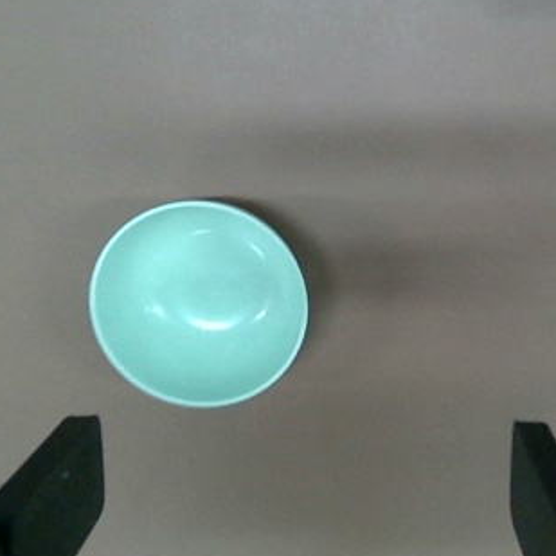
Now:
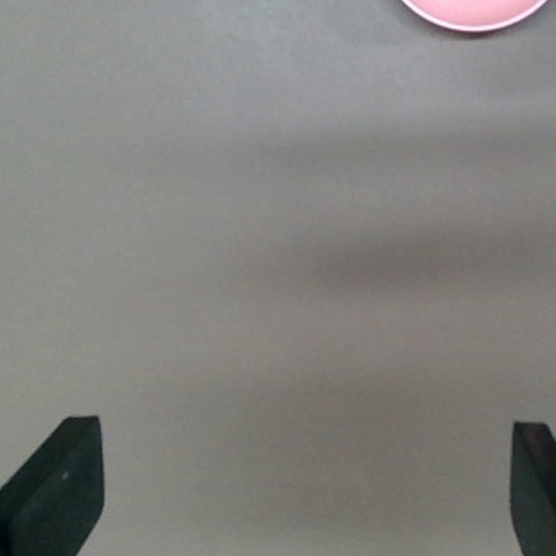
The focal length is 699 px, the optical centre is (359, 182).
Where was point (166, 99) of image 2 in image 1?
[108, 3]
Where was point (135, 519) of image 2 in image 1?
hidden
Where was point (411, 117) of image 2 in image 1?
[402, 36]
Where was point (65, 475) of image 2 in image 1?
on the gripper
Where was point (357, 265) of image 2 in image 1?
[331, 212]
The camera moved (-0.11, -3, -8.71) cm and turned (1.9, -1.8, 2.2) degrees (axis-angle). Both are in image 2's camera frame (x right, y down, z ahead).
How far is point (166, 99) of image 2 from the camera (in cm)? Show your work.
Same point in image 1: (108, 3)
Lens distortion: small
Corrected for the turn = (108, 3) rotated by (-1.9, 1.8, -2.2) degrees = (128, 38)
Parallax in y = 38 − 99 = -61 px
Pixels from centre = 38 − 182 = -144 px
Depth = (focal length × move down − pixels from centre × move ahead) / parallax = (699 × (-3) − (-144) × (-8.71)) / (-61) = (-2097 − 1254.24) / (-61) = -3351.24 / (-61) = 54.9 cm
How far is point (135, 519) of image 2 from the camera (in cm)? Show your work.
Same point in image 1: hidden, so can't triangulate
Estimated depth ≈ 60.7 cm
